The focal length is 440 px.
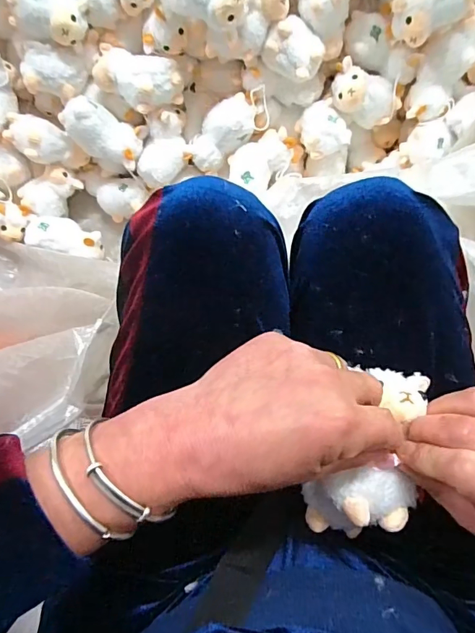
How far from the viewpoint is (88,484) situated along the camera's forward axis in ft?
0.700

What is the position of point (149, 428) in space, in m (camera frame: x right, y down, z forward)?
(-0.044, 0.057, 0.224)

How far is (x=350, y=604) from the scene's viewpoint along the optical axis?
0.944 ft

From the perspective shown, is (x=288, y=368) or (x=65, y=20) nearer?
(x=288, y=368)

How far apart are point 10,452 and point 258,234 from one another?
0.676 feet

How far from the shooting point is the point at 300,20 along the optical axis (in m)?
0.593

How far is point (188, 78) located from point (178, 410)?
1.997 ft

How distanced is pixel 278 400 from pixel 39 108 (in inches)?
28.01

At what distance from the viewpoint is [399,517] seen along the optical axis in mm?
278

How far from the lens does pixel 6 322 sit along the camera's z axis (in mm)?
550

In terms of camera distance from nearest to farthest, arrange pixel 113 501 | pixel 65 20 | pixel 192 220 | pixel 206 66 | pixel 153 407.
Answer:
pixel 113 501
pixel 153 407
pixel 192 220
pixel 65 20
pixel 206 66

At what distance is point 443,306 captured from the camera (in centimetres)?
31.4

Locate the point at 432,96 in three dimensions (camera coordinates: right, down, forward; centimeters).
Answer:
(27.2, -30.8, 62.1)

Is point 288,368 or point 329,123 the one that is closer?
point 288,368

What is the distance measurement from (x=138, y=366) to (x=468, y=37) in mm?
602

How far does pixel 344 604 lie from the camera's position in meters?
0.287

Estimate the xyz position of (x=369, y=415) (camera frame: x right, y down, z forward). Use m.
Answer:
(0.068, 0.050, 0.227)

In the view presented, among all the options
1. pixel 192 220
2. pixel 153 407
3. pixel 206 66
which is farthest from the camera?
pixel 206 66

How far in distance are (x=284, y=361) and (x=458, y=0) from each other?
57.5 centimetres

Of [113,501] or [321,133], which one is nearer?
[113,501]

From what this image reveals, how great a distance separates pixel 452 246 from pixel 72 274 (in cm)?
53.6

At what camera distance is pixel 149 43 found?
2.068 ft

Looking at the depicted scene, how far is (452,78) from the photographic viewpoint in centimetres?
61.6
